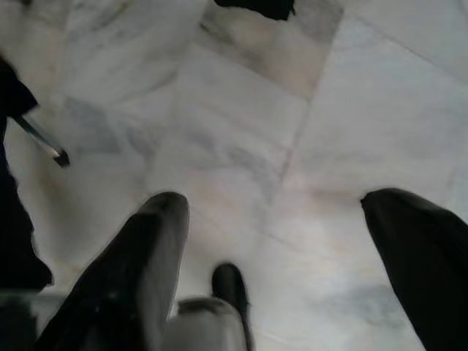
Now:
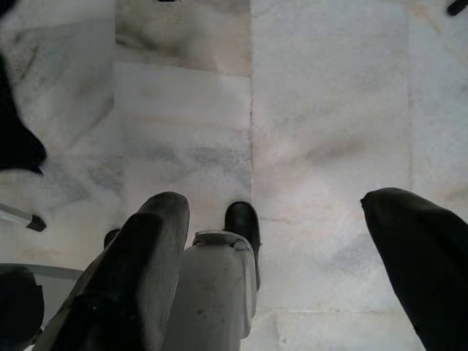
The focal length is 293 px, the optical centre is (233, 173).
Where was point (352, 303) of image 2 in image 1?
[325, 349]
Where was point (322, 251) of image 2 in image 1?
[315, 289]
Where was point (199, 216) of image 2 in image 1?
[213, 211]
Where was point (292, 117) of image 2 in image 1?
[334, 152]
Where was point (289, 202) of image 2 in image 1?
[301, 229]
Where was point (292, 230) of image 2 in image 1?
[294, 258]
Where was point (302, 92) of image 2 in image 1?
[352, 133]
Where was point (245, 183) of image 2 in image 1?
[267, 197]
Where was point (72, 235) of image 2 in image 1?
[89, 182]
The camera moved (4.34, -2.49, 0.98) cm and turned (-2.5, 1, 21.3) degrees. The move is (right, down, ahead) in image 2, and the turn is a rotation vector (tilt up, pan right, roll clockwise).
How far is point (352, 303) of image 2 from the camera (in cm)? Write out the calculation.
Same point in image 1: (325, 349)
Lens distortion: small
Without the rotation = (325, 349) rotated by (2.5, -1, -21.3) degrees = (371, 288)
Shift in x = 371 - 352 = 19 px
Pixels from centre = 371 - 233 = 138 px
Depth = (focal length · move right - pixels from centre · move ahead) / shift = (293 · 4.34 - 138 · 0.98) / 19 = (1271.62 - 135.24) / 19 = 1136.38 / 19 = 59.8 cm
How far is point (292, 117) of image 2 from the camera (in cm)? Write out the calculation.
Same point in image 1: (334, 152)
Lens distortion: small
Without the rotation = (334, 152) rotated by (2.5, -1, -21.3) degrees = (312, 105)
Shift in x = 312 - 292 = 20 px
Pixels from centre = 312 - 233 = 79 px
Depth = (focal length · move right - pixels from centre · move ahead) / shift = (293 · 4.34 - 79 · 0.98) / 20 = (1271.62 - 77.42) / 20 = 1194.2 / 20 = 59.7 cm
